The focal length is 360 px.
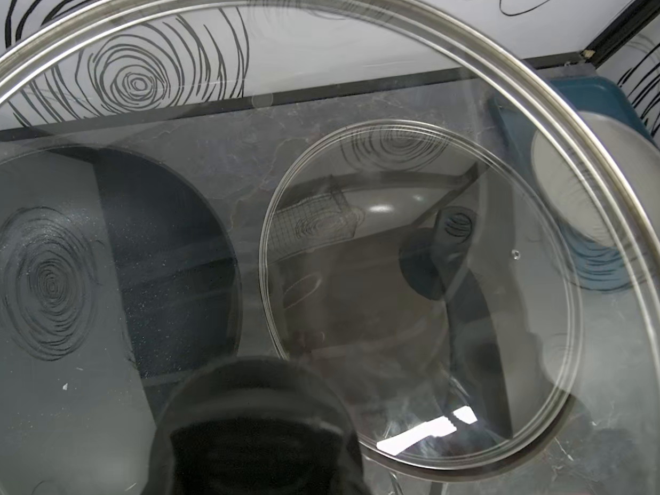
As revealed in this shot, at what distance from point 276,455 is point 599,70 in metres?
0.887

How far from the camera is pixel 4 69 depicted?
113mm

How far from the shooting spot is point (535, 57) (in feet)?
2.250

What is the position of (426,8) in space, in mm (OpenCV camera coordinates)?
(33, -82, 140)

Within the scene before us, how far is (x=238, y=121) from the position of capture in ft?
1.466

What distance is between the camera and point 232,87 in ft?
1.474

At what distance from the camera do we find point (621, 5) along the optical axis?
646mm

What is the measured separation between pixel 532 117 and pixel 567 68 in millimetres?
651

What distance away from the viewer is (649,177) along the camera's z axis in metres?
0.594

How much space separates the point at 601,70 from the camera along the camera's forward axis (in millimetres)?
741

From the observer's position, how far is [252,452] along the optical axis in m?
0.073

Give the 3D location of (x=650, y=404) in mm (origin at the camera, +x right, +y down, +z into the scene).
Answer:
(120, 57, 168)

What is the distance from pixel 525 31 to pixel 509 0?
0.082 meters

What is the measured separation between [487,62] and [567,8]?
0.605 meters

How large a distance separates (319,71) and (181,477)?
1.670 ft

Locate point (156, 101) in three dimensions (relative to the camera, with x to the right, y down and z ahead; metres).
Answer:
(-0.216, -0.171, 0.409)

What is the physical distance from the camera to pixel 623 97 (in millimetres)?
657

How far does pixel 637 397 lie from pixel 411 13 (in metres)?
0.208
